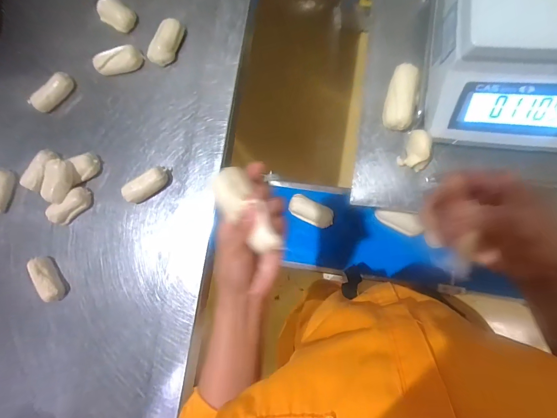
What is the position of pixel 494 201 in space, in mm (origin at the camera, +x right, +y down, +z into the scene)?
(165, -5, 234)

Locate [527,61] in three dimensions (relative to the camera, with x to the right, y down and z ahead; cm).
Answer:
(26.3, -15.7, 32.3)

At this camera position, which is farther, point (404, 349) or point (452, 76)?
point (452, 76)

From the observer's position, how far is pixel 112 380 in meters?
0.606

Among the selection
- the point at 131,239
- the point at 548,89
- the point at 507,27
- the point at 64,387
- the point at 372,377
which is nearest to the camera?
the point at 372,377

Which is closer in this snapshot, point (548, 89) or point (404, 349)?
point (404, 349)

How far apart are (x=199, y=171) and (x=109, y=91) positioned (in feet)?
0.828

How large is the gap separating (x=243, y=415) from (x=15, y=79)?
3.457ft

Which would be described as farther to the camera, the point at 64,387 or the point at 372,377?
the point at 64,387

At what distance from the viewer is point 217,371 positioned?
33.1 centimetres

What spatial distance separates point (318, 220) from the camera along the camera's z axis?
60.3 centimetres

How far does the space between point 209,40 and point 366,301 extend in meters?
0.547

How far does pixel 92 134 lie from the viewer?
612 mm

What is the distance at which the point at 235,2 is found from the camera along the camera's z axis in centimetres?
56.5

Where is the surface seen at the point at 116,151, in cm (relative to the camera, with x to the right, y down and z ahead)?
(-31.2, -11.2, 58.8)

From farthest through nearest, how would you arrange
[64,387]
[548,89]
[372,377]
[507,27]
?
[64,387] → [507,27] → [548,89] → [372,377]

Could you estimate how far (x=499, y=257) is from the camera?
24.7 cm

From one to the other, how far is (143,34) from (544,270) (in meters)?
0.723

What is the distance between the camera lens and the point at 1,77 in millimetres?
806

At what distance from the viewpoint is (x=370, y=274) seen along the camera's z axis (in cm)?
61.0

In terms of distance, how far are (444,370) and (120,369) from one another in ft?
2.022

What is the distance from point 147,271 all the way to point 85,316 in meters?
0.166

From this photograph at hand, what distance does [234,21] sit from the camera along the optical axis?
57.2 cm
